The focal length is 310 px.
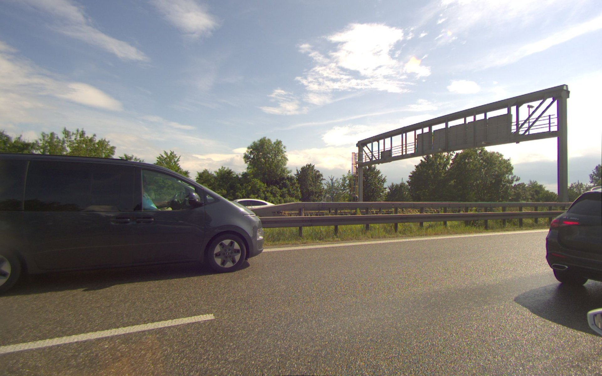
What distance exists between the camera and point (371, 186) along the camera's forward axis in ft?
170

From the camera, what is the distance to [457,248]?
800cm

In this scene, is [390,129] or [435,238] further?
[390,129]

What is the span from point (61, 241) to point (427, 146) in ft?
93.5

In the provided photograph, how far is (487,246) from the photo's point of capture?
335 inches

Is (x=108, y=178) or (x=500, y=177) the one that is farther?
(x=500, y=177)

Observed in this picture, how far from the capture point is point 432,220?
12.8 m

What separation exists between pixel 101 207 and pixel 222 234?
193 cm

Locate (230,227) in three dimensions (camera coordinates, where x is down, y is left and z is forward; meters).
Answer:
(0.66, 1.33, 5.67)

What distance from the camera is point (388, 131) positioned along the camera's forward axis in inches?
1252

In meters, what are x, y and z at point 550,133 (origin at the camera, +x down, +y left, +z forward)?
(-3.39, -15.20, 19.02)

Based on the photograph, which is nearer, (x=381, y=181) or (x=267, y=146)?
(x=267, y=146)

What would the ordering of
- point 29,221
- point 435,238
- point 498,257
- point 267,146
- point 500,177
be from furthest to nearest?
point 500,177 > point 267,146 > point 435,238 > point 498,257 > point 29,221

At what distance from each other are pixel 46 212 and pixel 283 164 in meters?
33.3

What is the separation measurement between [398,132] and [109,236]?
101ft

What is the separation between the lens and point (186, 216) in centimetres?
538

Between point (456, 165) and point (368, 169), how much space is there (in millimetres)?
13741

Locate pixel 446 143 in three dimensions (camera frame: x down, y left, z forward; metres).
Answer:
(-3.91, -12.32, 26.61)

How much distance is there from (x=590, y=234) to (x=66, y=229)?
24.3 feet

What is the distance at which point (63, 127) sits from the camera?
28.7 m

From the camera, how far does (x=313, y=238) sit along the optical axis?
30.7 ft

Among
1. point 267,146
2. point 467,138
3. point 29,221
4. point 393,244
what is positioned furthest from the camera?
point 267,146

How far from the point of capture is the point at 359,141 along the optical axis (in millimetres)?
36650
